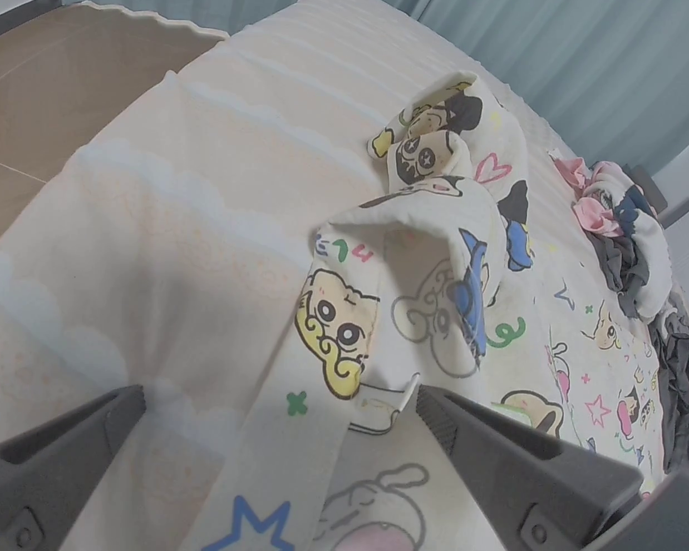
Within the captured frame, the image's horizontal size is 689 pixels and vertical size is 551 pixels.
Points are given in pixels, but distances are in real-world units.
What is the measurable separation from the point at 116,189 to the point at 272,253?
72 millimetres

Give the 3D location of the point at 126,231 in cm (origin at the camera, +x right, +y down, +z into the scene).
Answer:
(-8.0, -1.6, 8.6)

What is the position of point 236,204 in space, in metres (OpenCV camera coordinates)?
(-0.046, -0.031, 0.116)

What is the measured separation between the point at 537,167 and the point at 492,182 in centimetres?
37.2

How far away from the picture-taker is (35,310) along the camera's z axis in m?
0.059

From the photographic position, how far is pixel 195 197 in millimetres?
107

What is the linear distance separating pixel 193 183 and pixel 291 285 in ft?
0.205

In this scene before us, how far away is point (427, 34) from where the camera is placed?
646mm

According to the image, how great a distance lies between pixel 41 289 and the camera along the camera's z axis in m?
0.062

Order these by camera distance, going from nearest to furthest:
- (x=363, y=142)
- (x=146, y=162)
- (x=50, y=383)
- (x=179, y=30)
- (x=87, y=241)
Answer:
(x=50, y=383) < (x=87, y=241) < (x=146, y=162) < (x=363, y=142) < (x=179, y=30)

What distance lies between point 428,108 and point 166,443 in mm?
183

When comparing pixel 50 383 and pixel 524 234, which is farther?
pixel 524 234

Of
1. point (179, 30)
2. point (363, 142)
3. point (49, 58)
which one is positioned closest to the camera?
point (363, 142)

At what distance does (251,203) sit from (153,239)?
4.6 centimetres

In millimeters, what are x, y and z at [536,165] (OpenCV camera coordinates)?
(319, -168, 417)

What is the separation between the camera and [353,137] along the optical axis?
0.185 meters

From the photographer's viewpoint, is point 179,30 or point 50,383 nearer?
point 50,383

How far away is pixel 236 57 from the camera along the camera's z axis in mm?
180

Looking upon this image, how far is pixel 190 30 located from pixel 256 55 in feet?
4.296

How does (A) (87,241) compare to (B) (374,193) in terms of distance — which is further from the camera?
(B) (374,193)

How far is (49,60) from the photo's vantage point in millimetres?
493

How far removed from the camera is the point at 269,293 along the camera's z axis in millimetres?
104

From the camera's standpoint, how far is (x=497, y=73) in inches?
41.29
